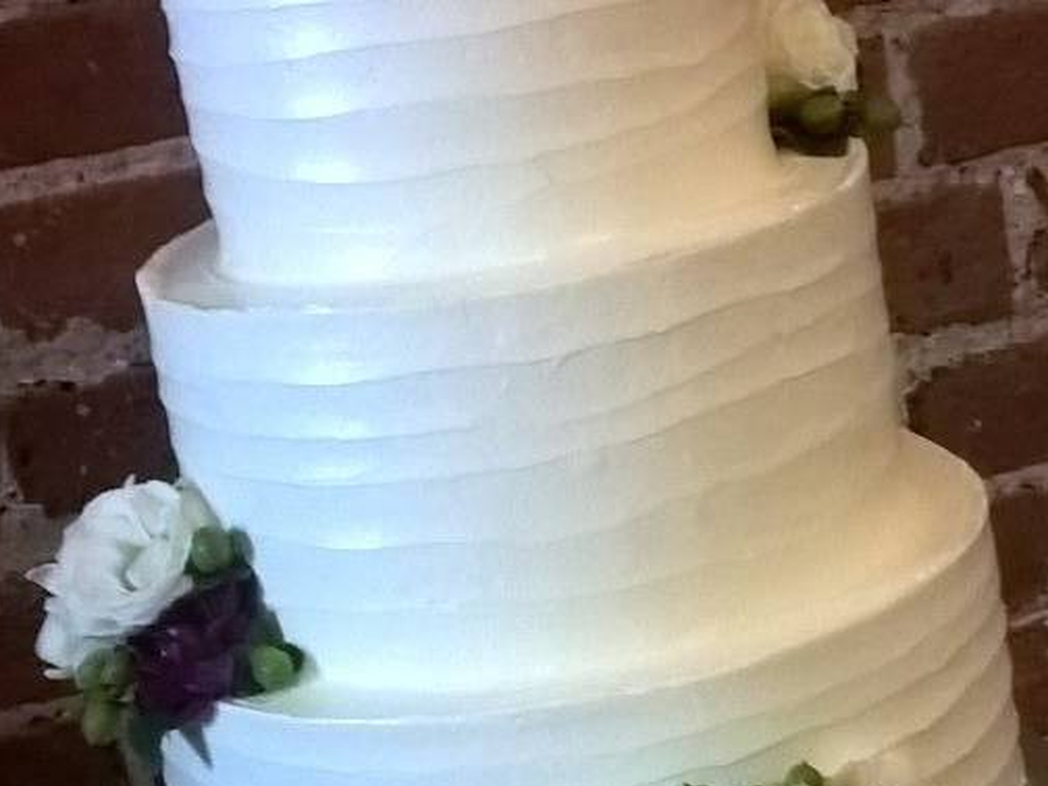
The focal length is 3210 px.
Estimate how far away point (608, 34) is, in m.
0.947
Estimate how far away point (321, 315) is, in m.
0.950
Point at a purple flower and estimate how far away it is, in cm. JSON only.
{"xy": [194, 649], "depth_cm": 99.1}
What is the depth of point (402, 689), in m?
0.978
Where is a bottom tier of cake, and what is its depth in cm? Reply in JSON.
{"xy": [564, 782], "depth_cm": 95.1}
